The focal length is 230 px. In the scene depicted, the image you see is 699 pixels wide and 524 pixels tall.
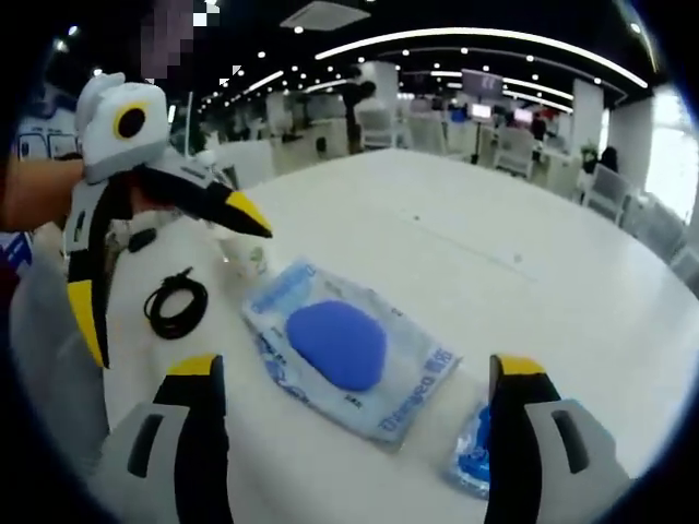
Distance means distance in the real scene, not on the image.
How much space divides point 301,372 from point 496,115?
355.8cm

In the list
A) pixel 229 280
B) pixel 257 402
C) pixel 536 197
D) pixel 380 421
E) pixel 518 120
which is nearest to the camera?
pixel 380 421

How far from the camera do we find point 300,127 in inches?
176.99

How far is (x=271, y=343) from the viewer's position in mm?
206

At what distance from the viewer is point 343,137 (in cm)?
392.7

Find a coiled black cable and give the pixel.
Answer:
(178, 305)

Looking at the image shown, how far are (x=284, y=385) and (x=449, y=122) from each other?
365.9 centimetres

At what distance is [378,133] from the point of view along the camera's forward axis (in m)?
2.67

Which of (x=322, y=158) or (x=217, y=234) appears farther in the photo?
(x=322, y=158)

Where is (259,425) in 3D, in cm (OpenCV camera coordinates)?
(-8.0, 14.1, 14.6)

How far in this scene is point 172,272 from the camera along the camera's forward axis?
0.33 metres

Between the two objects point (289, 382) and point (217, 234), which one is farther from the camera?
point (217, 234)

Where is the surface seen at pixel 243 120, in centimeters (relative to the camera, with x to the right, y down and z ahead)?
(-232.9, -288.1, 383.0)

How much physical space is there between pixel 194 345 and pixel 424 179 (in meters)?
0.65

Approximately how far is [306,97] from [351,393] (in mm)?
5588

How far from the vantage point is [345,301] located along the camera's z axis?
0.25 meters

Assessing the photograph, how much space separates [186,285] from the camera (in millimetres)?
285

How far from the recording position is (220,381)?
0.08m
